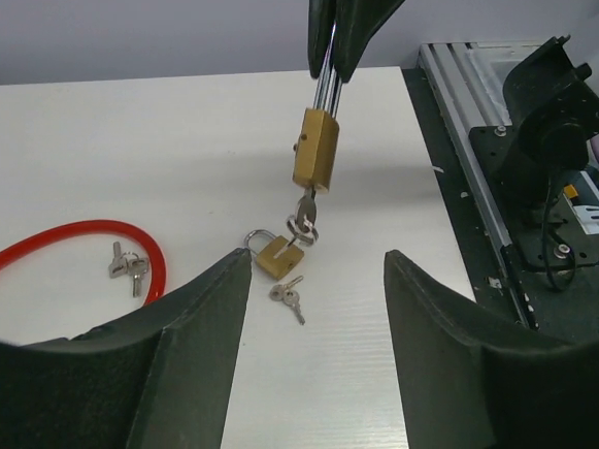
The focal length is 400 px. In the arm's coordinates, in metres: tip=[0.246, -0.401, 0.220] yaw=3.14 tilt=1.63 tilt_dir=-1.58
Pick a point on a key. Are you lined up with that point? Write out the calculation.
Key: pixel (138, 265)
Spot straight below the gripper: (322, 418)
Offset right in the image ≈ -0.173 m
Offset up in the image ≈ 0.132 m
Image right, in the arm's axes = (cos(yaw), sin(yaw)) = (cos(3.14), sin(3.14)) = (-1.000, 0.002)
Image up, in the arm's axes = (-sin(yaw), cos(yaw)) = (-0.002, -1.000)
Move = offset right · image right + offset up · image up = -0.173 · (-1.000, 0.002) + 0.132 · (-0.002, -1.000) = (0.173, -0.132) m
Goal = tip + move = (0.246, -0.401) + (0.173, -0.132) = (0.419, -0.533) m
Distance to move = √(0.173² + (-0.132)²) = 0.218 m
Lined up (within 0.02 m)? 0.218 ≥ 0.02, so no
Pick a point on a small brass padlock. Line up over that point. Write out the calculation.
Small brass padlock: pixel (279, 255)
Spot straight below the gripper: (322, 418)
Offset right in the image ≈ -0.038 m
Offset up in the image ≈ 0.136 m
Image right, in the arm's axes = (cos(yaw), sin(yaw)) = (cos(3.14), sin(3.14)) = (-1.000, 0.002)
Image up, in the arm's axes = (-sin(yaw), cos(yaw)) = (-0.002, -1.000)
Move = offset right · image right + offset up · image up = -0.038 · (-1.000, 0.002) + 0.136 · (-0.002, -1.000) = (0.038, -0.136) m
Goal = tip + move = (0.246, -0.401) + (0.038, -0.136) = (0.284, -0.537) m
Distance to move = √(0.038² + (-0.136)²) = 0.141 m
Already lined up (within 0.02 m)? 0.141 ≥ 0.02, so no
